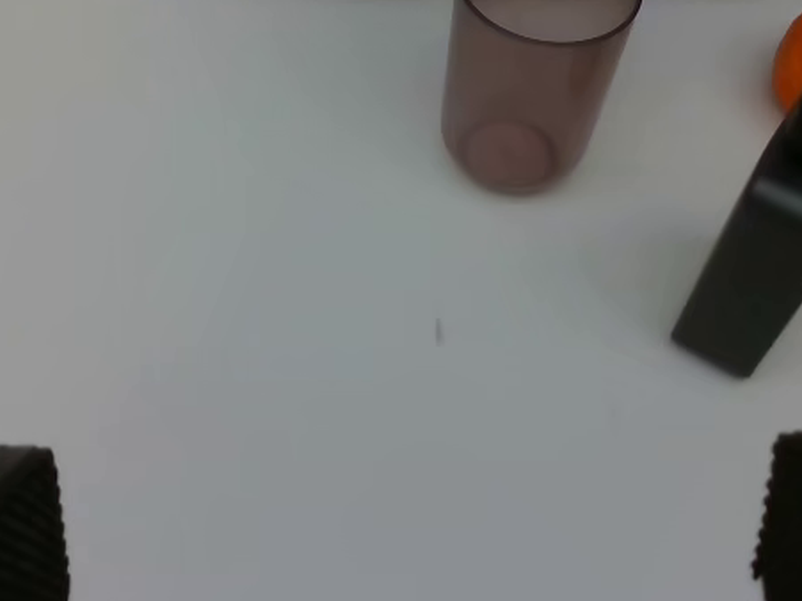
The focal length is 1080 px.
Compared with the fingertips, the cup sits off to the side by 5.3 cm to the right.
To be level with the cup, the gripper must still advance 27.3 cm.
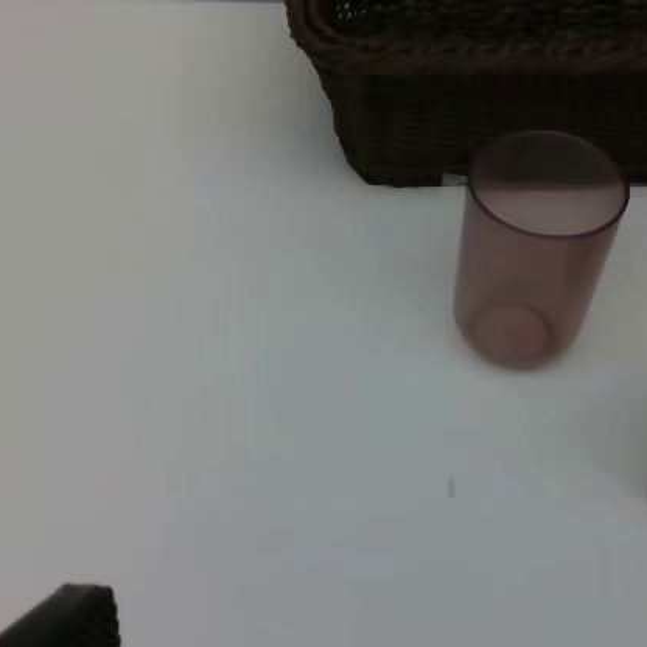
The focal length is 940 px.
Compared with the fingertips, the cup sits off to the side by 5.4 cm to the right.
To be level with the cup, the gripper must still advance 27.3 cm.
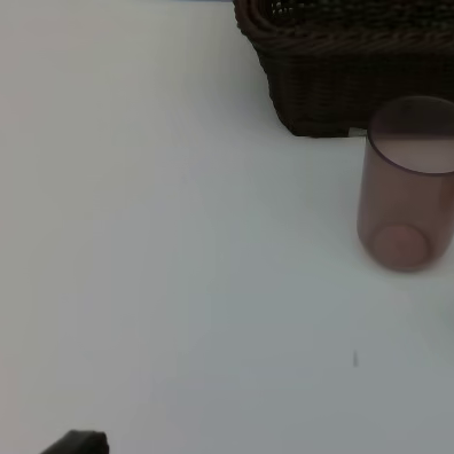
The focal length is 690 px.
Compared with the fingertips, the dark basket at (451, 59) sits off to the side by 8.5 cm to the right.
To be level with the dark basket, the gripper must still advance 37.1 cm.
